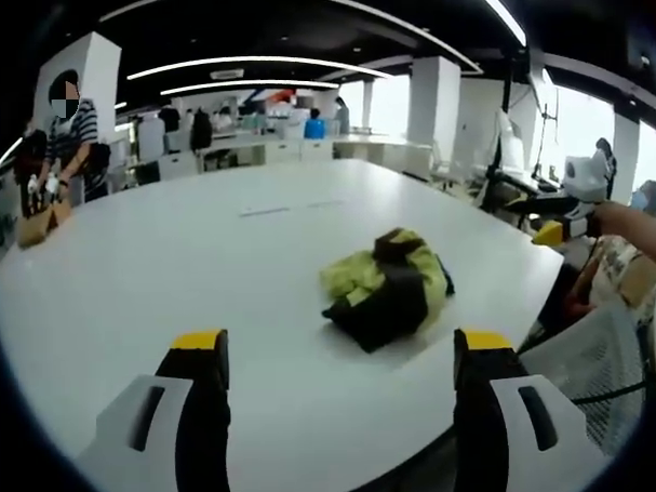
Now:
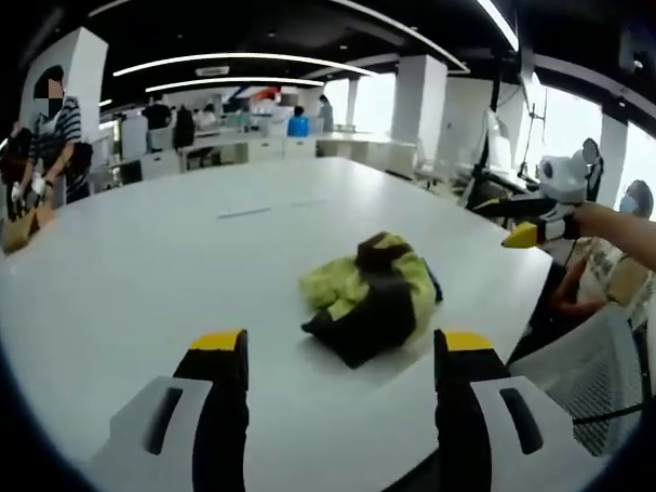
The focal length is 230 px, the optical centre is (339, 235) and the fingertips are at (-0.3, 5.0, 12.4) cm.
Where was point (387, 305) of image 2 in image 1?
[401, 294]
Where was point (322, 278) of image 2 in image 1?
[341, 270]
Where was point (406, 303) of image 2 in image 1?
[419, 292]
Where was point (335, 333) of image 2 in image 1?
[353, 319]
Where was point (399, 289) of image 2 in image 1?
[412, 279]
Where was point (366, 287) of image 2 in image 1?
[382, 276]
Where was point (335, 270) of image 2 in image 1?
[354, 263]
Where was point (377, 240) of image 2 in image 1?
[393, 235]
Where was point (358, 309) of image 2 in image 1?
[374, 297]
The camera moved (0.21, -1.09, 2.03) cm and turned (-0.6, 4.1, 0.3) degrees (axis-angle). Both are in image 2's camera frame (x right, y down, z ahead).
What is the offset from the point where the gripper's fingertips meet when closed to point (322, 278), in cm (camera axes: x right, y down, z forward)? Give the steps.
In image 1: (341, 270)
Lens distortion: small
Corrected for the turn = (341, 270) rotated by (0.6, -4.1, -0.3) degrees = (325, 268)
Disparity in y = 268 - 278 = -10 px
Pixels from centre = 268 - 235 = 33 px
Depth = (focal length * move down - pixels from centre * move ahead) / disparity = (230 * (-1.09) - 33 * 2.03) / (-10) = (-250.7 - 66.99) / (-10) = -317.69 / (-10) = 31.8 cm
Right of the camera = (x - centre x) * depth / focal length = (322 - 339) * 31.8 / 230 = -2.4 cm
Down from the camera = (y - centre y) * depth / focal length = (278 - 235) * 31.8 / 230 = 5.9 cm
From the fingertips = (right, down, depth) - fingertips = (-2.4, 5.9, 31.8) - (-0.3, 5.0, 12.4) = (-2.1, 0.9, 19.4) cm
Would the fingertips close on that exact spot? no
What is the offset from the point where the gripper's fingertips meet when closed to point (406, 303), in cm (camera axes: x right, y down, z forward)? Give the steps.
In image 1: (419, 292)
Lens distortion: small
Corrected for the turn = (419, 292) rotated by (0.6, -4.1, -0.3) degrees = (401, 288)
Disparity in y = 288 - 303 = -15 px
Pixels from centre = 288 - 235 = 53 px
Depth = (focal length * move down - pixels from centre * move ahead) / disparity = (230 * (-1.09) - 53 * 2.03) / (-15) = (-250.7 - 107.59) / (-15) = -358.29 / (-15) = 23.9 cm
Right of the camera ~ 7.5 cm
Down from the camera ~ 7.5 cm
From the fingertips = (right, down, depth) - fingertips = (7.5, 7.5, 23.9) - (-0.3, 5.0, 12.4) = (7.8, 2.5, 11.5) cm
Would the fingertips close on that exact spot? no
